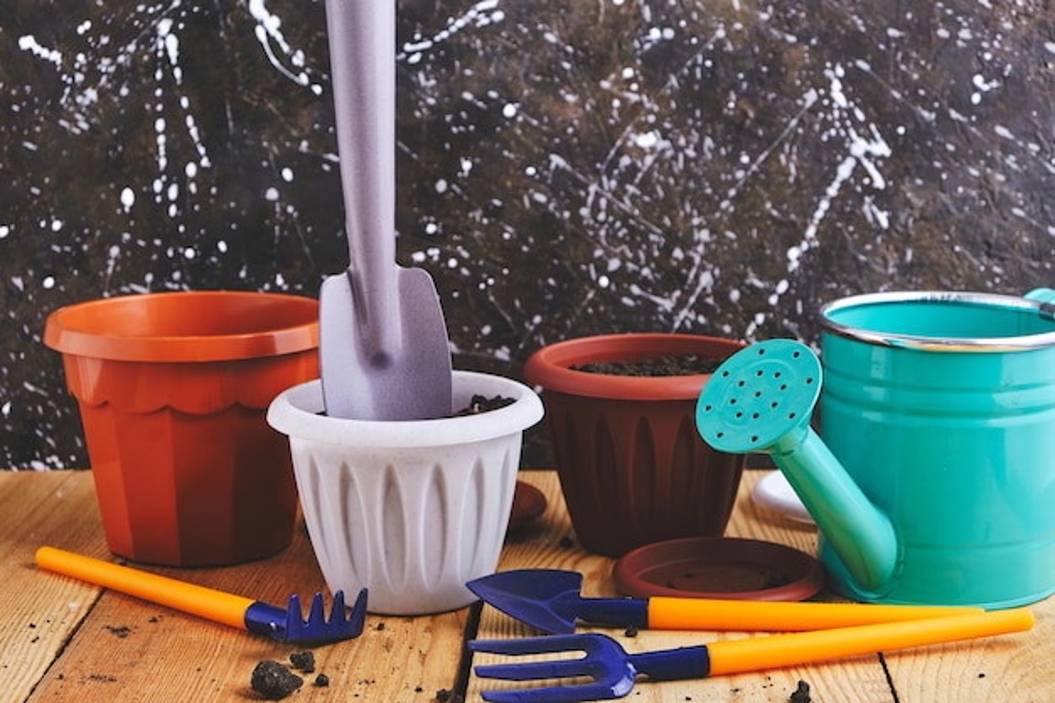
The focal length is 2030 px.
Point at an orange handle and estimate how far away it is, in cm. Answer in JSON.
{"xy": [781, 616], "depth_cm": 82.9}
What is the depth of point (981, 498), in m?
0.835
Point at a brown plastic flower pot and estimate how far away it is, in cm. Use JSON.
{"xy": [189, 417], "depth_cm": 89.7}
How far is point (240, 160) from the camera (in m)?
1.035
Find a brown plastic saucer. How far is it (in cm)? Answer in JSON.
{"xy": [718, 570], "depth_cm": 90.0}
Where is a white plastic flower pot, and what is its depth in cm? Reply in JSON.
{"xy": [407, 493], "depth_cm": 83.3}
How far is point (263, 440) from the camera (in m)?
0.916
